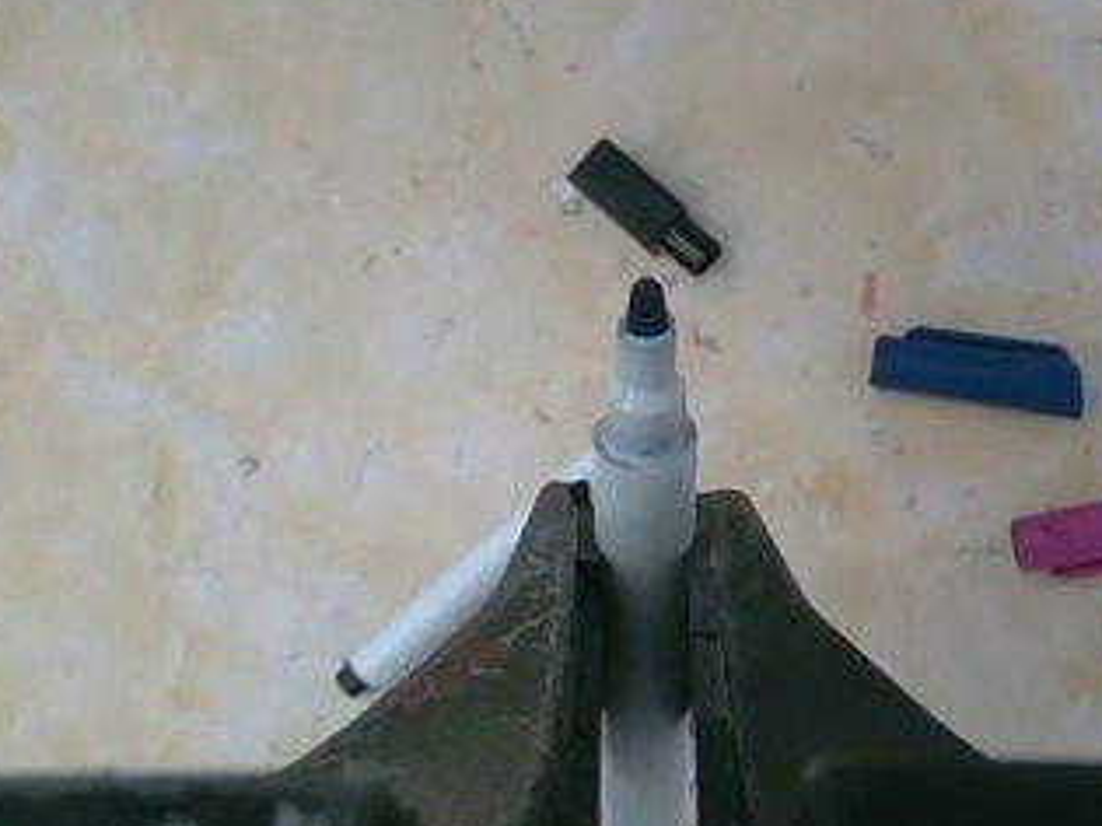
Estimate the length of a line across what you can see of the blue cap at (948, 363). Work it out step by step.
True span: about 4.0 cm
Endpoints: (876, 352), (1080, 384)
Span in the image = sqrt((1080 - 876)^2 + (384 - 352)^2) = 206 px
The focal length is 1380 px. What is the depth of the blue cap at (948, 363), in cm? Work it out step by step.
Depth = focal length * true span / span in the image = 1380 * 4.0 / 206 = 26.8 cm
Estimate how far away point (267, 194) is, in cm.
30.1
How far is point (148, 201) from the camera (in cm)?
30.4
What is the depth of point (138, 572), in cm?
29.3
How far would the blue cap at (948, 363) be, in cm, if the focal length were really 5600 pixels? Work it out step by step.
Depth = focal length * true span / span in the image = 5600 * 4.0 / 206 = 108.7 cm
